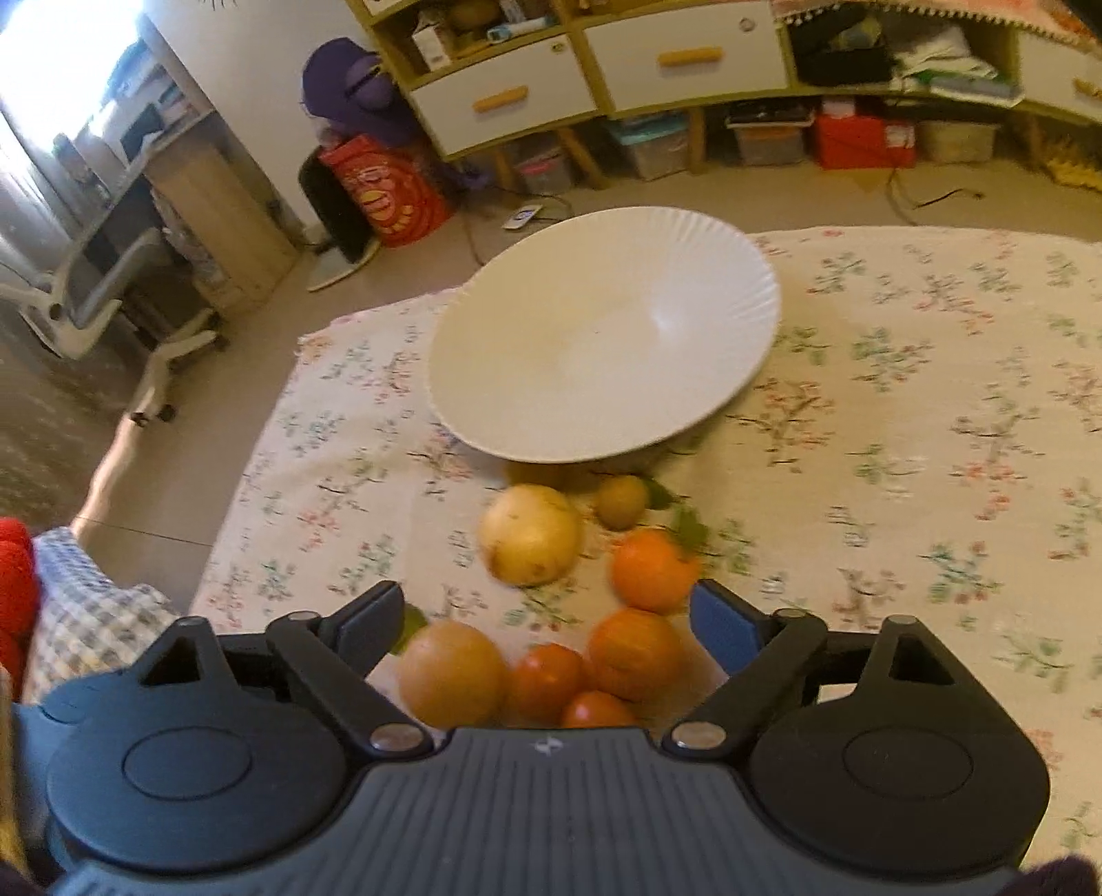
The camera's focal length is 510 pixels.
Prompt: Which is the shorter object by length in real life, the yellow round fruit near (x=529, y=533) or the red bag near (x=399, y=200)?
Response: the yellow round fruit

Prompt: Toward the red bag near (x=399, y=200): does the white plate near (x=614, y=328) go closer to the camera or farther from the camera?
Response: farther

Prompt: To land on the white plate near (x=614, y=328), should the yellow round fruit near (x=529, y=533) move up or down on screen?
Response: up

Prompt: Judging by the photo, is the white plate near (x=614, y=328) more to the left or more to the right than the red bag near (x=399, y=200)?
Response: right

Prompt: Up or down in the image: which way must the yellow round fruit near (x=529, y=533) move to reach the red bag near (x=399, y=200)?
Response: up

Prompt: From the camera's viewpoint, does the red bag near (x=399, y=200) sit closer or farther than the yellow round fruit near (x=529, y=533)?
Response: farther

